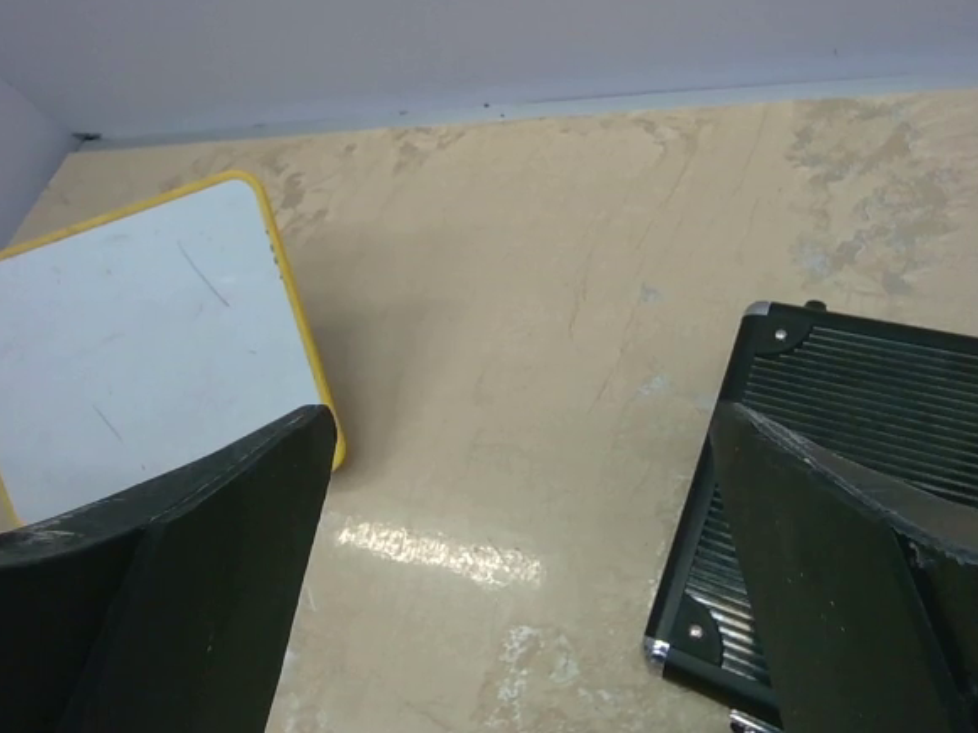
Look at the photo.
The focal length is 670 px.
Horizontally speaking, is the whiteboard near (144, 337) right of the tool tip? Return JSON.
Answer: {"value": false}
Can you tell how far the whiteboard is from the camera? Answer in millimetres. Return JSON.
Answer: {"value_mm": 461}
